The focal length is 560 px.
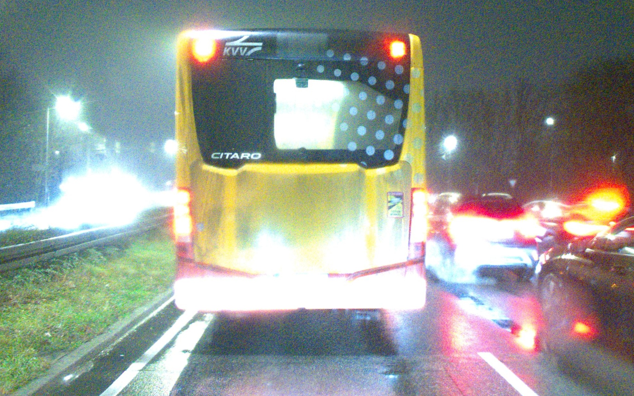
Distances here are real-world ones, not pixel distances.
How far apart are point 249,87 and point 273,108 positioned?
0.98 ft

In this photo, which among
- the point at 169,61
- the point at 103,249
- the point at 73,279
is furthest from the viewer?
the point at 103,249

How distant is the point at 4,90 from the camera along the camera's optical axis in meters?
37.7

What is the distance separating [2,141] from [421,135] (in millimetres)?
37478

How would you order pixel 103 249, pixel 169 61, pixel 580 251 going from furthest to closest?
pixel 103 249, pixel 580 251, pixel 169 61

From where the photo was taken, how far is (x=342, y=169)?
17.7 feet

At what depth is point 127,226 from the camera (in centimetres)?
1197

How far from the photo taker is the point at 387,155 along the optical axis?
5.40 meters

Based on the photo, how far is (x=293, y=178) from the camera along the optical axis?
5.35 meters

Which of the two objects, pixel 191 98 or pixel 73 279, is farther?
pixel 73 279

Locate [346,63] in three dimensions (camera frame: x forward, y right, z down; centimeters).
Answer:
(540, 29, -124)

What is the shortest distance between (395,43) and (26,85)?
37.1 m

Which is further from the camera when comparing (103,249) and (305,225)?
(103,249)

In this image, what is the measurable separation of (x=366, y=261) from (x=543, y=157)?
41901 millimetres

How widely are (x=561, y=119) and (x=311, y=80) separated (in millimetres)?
37016

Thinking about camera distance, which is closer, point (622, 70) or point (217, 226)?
point (217, 226)

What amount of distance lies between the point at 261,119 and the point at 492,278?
20.8ft

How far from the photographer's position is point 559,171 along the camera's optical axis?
4274cm

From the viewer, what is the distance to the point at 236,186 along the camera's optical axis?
5346 mm

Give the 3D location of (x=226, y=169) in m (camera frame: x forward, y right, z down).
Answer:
(5.89, -0.95, -0.29)

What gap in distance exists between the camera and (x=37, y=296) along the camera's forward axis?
6.87m

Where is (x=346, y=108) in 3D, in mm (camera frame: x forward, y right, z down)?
(5383, 290, -826)

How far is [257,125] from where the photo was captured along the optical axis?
536 centimetres
